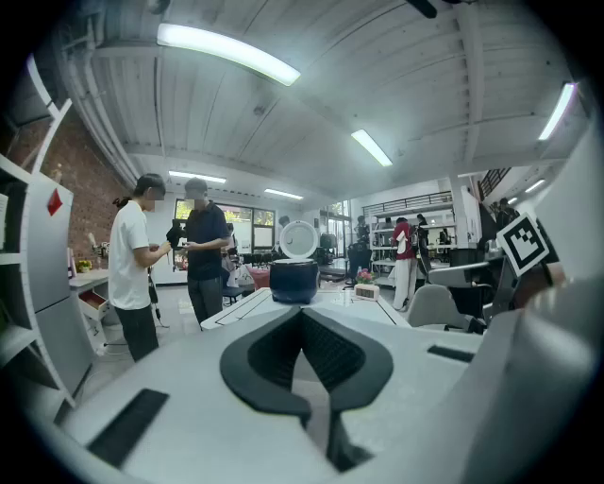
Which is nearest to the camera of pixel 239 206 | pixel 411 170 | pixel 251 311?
pixel 251 311

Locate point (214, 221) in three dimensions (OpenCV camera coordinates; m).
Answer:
(-0.746, -0.152, 1.118)

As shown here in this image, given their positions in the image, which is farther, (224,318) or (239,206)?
(239,206)

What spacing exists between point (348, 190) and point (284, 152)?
2.54 metres

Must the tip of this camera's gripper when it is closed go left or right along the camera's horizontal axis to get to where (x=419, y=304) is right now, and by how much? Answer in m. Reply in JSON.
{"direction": "right", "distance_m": 0.803}

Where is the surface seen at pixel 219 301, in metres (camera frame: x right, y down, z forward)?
(-0.759, 0.576, 1.160)

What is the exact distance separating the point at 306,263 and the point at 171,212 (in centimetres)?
435.8

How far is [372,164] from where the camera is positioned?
2.71 metres

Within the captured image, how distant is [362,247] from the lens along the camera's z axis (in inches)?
110.97

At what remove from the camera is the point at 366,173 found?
3.08m

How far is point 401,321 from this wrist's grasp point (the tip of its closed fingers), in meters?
0.58

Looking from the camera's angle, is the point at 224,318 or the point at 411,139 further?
the point at 411,139

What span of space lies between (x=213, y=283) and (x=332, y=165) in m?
3.03

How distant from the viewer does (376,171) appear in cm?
295.5

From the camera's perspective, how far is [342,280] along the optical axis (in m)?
4.17

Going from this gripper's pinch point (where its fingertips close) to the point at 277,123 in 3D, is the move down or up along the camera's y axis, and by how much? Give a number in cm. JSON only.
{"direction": "up", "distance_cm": 170.4}

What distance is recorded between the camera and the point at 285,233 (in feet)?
3.23

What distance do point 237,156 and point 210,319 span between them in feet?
9.29

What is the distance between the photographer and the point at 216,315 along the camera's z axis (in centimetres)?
55.2

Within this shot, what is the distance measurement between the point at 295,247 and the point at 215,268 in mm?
779

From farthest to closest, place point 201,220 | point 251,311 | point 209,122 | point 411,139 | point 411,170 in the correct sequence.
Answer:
point 411,170 > point 411,139 > point 209,122 > point 201,220 > point 251,311

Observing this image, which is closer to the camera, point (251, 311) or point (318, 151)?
point (251, 311)

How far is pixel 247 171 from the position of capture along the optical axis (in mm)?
2747

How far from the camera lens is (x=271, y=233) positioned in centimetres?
505.2

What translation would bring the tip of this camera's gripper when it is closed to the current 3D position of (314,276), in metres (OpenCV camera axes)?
(0.064, 0.143, 0.623)

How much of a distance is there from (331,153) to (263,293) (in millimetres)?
2660

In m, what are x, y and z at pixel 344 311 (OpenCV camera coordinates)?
(0.202, 0.332, 0.598)
